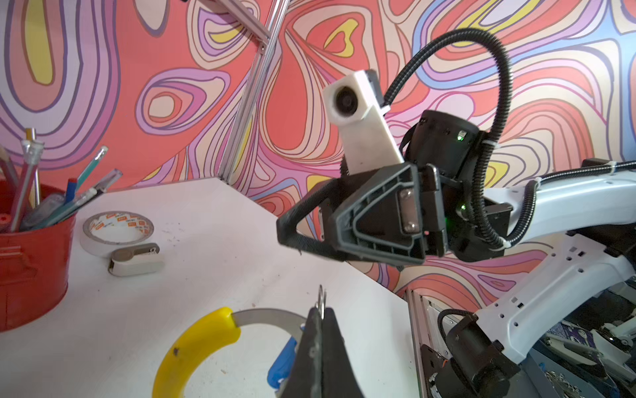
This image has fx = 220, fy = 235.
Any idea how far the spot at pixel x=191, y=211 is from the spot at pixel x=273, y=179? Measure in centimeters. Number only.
30.3
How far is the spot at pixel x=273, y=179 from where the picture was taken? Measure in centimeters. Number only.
79.0
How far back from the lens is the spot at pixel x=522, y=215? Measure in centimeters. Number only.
25.1
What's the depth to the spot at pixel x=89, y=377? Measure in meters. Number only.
0.228
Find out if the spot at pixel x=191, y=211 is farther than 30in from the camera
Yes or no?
No.
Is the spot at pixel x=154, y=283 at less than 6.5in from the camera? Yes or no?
No.
